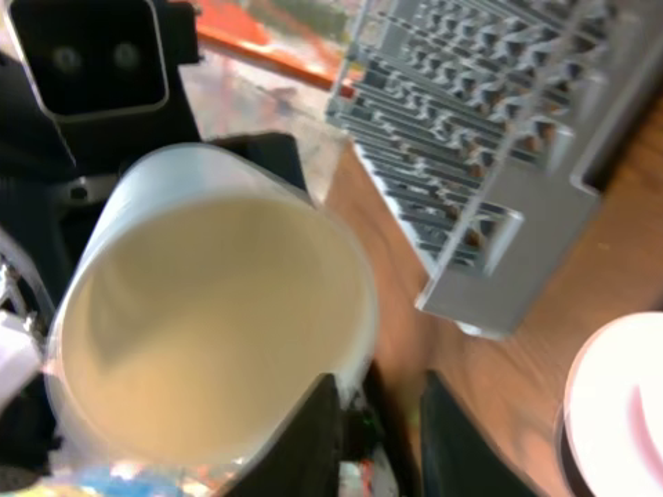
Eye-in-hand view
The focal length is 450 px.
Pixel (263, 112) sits 90.9 centimetres from the camera.
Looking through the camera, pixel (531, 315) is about 38.1 centimetres away.
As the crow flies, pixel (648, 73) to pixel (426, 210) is 26.2 centimetres.
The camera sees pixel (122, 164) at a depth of 18.8 centimetres.
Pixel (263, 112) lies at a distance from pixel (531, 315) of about 69.6 centimetres.
